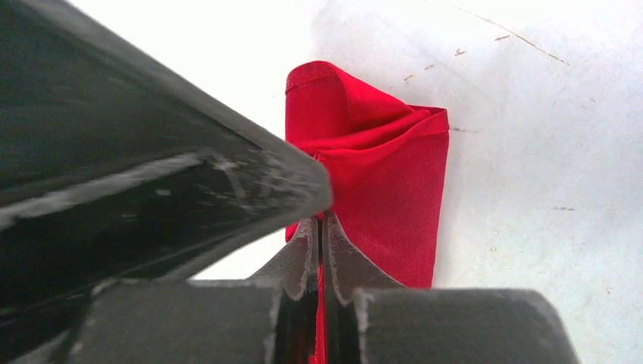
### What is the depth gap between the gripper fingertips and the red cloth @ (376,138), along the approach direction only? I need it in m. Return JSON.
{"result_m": 0.028}

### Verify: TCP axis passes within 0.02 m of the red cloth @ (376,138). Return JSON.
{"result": false}

